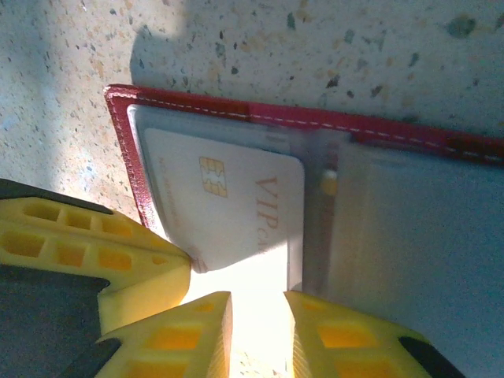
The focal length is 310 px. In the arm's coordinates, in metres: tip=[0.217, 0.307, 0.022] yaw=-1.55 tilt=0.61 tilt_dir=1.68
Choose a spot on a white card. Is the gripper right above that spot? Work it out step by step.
White card: pixel (228, 197)
Where the gripper would land: (270, 291)
Gap right in the picture ~ -0.014 m
Gap up in the picture ~ 0.031 m
Picture right, in the arm's axes = (cos(yaw), sin(yaw)) = (cos(-1.55), sin(-1.55)) = (0.021, -1.000)
Picture up, in the arm's axes = (-sin(yaw), cos(yaw)) = (1.000, 0.021)
Move = gap right * picture right + gap up * picture up = -0.014 * (0.021, -1.000) + 0.031 * (1.000, 0.021) = (0.031, 0.015) m
New position = tip + move = (0.217, 0.307) + (0.031, 0.015) = (0.248, 0.322) m
Length of the move = sqrt(0.031**2 + 0.015**2) = 0.034 m
Lined up (within 0.02 m)? 0.034 >= 0.02, so no
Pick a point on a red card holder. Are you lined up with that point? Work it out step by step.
Red card holder: pixel (137, 161)
Where the gripper would land: (270, 291)
Gap right in the picture ~ -0.056 m
Gap up in the picture ~ 0.032 m
Picture right, in the arm's axes = (cos(yaw), sin(yaw)) = (cos(-1.55), sin(-1.55)) = (0.021, -1.000)
Picture up, in the arm's axes = (-sin(yaw), cos(yaw)) = (1.000, 0.021)
Move = gap right * picture right + gap up * picture up = -0.056 * (0.021, -1.000) + 0.032 * (1.000, 0.021) = (0.031, 0.057) m
New position = tip + move = (0.217, 0.307) + (0.031, 0.057) = (0.248, 0.364) m
Length of the move = sqrt(0.031**2 + 0.057**2) = 0.065 m
Lined up (within 0.02 m)? 0.065 >= 0.02, so no
